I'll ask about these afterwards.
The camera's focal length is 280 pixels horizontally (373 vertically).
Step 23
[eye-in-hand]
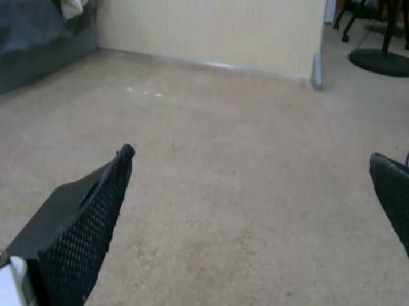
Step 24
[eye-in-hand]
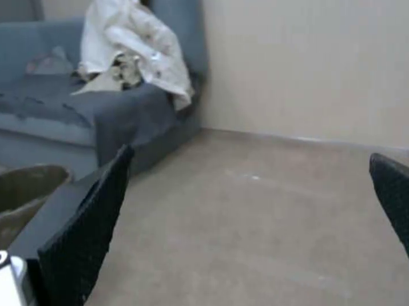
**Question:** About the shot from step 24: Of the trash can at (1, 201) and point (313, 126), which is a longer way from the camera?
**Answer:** Point (313, 126)

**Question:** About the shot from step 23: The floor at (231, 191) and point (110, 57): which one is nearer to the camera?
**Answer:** The floor at (231, 191)

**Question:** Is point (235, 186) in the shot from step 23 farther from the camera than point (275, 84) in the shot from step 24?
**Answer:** Nope

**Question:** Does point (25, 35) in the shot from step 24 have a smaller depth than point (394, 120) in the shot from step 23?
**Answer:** Nope

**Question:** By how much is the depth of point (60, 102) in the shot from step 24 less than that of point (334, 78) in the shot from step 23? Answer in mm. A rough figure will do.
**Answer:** 253 millimetres

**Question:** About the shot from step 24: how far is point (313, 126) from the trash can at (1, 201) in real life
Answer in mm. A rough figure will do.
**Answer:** Approximately 1248 millimetres

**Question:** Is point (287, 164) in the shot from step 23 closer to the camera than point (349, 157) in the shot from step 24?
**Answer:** Yep

